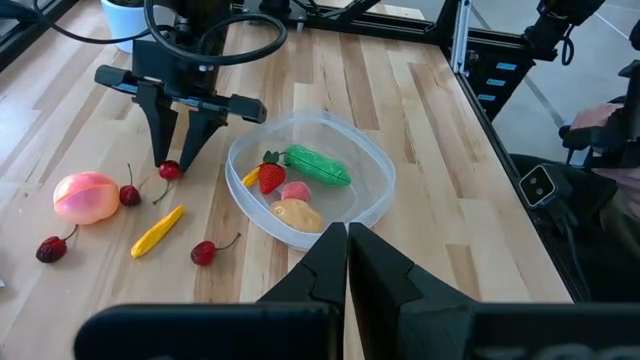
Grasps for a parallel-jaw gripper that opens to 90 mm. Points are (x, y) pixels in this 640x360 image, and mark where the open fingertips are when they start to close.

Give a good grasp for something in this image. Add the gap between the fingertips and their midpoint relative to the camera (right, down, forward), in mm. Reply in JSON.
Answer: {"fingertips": [[148, 224], [173, 240]], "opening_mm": 34, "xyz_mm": [-167, 51, 334]}

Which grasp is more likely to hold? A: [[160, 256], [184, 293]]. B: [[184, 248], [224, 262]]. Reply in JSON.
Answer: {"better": "B", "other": "misses"}

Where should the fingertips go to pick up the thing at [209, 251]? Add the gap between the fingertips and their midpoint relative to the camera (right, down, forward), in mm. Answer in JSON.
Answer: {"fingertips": [[192, 242], [217, 269]], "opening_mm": 40, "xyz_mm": [-118, 73, 324]}

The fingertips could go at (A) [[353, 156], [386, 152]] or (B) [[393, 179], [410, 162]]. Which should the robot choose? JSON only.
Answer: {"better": "A", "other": "finger_hits_object"}

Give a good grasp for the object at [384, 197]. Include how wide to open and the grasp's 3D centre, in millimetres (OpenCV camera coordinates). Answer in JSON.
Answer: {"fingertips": [[354, 160], [388, 154]], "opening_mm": 53, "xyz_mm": [68, -36, 446]}

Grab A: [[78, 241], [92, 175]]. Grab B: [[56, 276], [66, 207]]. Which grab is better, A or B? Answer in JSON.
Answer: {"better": "A", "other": "finger_hits_object"}

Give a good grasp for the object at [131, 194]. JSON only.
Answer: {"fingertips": [[39, 218], [124, 177]]}

